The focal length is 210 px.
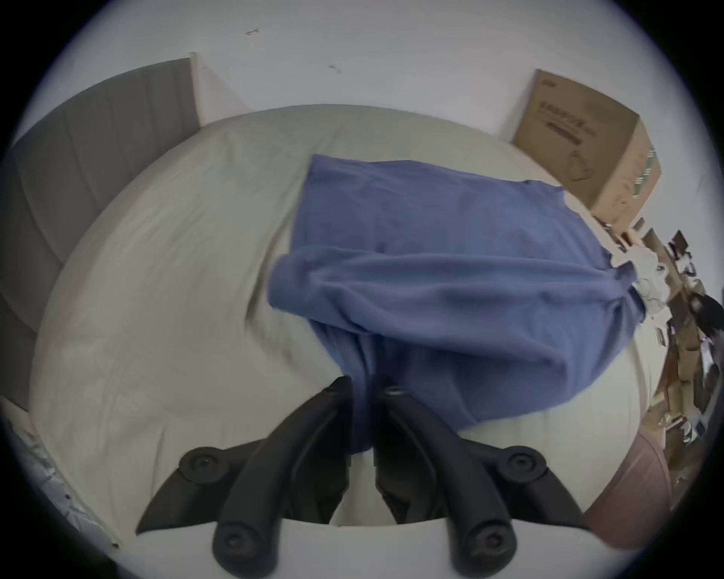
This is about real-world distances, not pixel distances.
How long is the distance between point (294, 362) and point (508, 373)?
0.147m

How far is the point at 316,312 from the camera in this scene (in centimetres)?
13.7

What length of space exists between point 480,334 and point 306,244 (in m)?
0.150

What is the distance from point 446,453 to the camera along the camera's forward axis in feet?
0.159

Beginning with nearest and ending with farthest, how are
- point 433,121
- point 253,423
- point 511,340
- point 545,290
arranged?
point 253,423 → point 511,340 → point 545,290 → point 433,121

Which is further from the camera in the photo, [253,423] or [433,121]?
[433,121]

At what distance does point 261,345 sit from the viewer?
0.123m

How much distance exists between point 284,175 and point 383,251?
0.179m

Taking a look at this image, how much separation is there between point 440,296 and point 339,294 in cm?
7.4

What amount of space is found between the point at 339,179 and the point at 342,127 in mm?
300

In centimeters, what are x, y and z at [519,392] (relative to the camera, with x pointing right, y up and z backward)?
(11.6, -7.6, -11.9)

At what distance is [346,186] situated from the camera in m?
0.228

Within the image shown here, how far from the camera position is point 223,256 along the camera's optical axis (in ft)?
0.520

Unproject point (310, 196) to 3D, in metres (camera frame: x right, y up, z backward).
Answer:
(-0.056, 0.101, -0.212)

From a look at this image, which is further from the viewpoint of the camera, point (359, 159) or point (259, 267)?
point (359, 159)

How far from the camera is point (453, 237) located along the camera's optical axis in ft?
0.641

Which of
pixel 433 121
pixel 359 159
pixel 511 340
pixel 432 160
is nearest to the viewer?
pixel 511 340

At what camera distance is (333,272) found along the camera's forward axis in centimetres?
15.5

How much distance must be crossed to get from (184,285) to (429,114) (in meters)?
1.060

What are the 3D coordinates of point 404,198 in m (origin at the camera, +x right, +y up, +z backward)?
(0.047, 0.103, -0.224)

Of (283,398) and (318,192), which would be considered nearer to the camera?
(283,398)

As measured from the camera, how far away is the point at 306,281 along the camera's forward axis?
0.481ft

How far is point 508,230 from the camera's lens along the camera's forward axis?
0.221m
